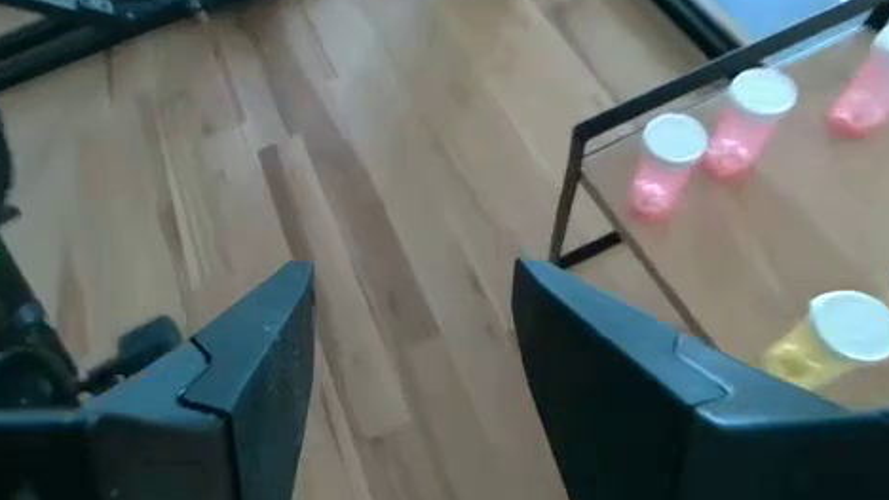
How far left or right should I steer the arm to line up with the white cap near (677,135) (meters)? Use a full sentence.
To line the gripper up with the white cap near (677,135), it needs to move 0.129 meters right.
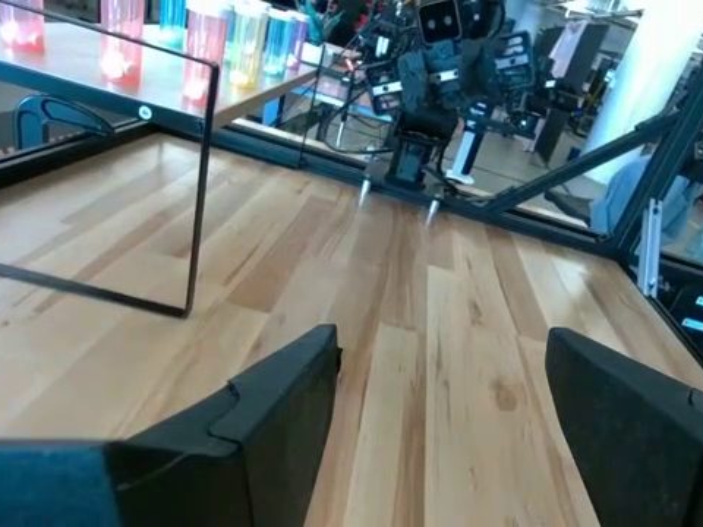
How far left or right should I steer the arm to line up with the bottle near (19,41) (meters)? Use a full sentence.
To line the gripper up with the bottle near (19,41), it needs to move 0.264 meters left.
